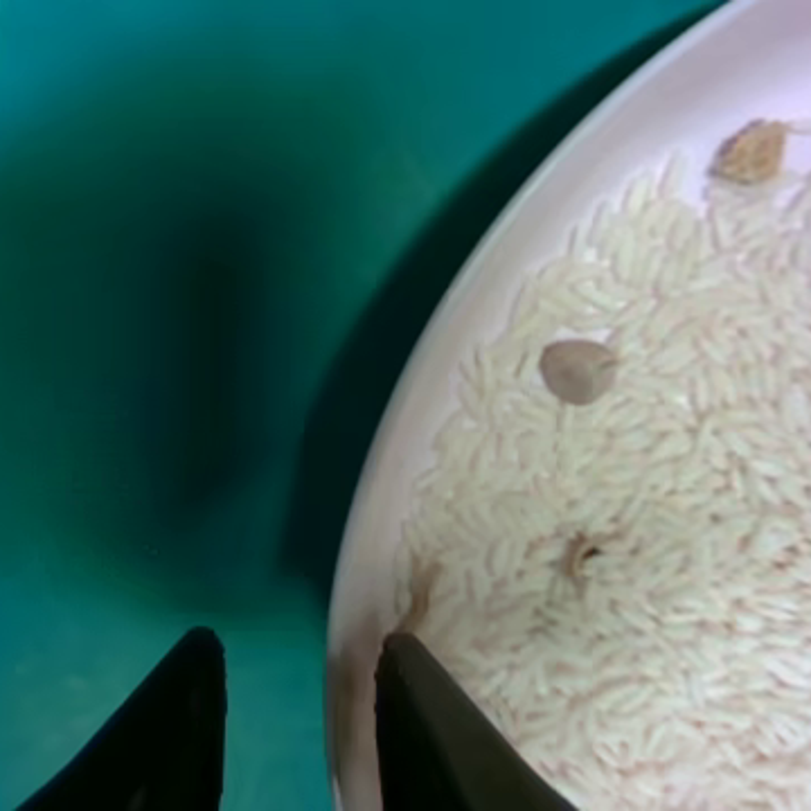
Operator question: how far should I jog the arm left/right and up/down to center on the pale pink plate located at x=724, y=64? 0.052 m right / 0.072 m up
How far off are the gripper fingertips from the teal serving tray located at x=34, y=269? 0.066 m
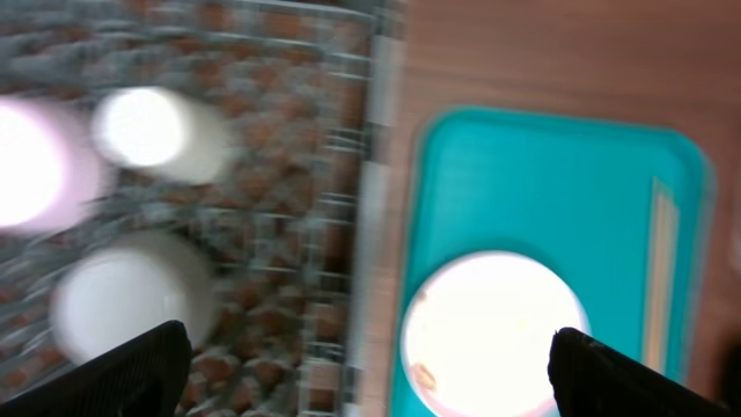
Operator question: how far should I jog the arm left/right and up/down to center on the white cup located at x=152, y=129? 0.152 m left / 0.009 m up
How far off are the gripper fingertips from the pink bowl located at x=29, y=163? 0.318 m
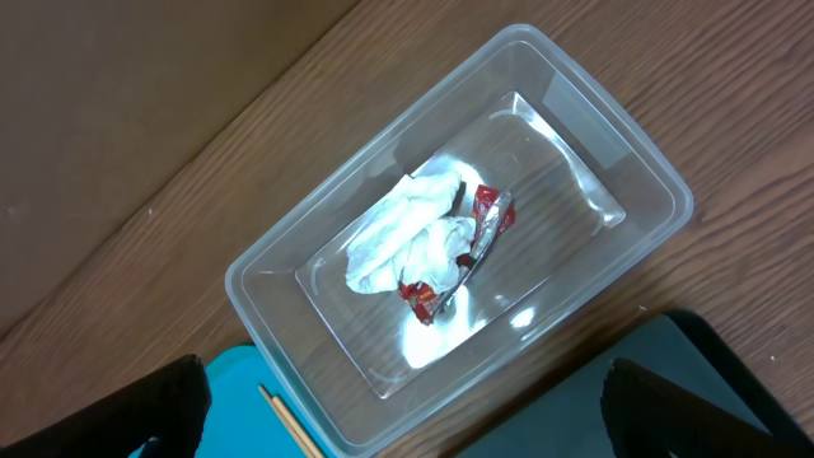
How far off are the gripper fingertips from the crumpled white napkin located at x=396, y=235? 0.281 m
